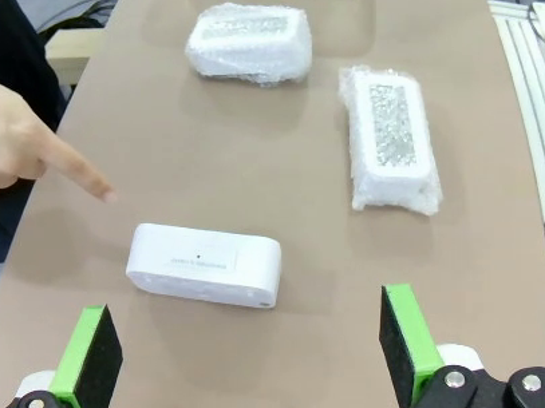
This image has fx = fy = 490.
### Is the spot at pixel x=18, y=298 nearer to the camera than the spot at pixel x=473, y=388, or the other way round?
The spot at pixel x=473, y=388.

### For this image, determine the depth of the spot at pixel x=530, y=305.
Around 455 millimeters.

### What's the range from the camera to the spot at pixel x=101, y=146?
Around 563 millimeters.

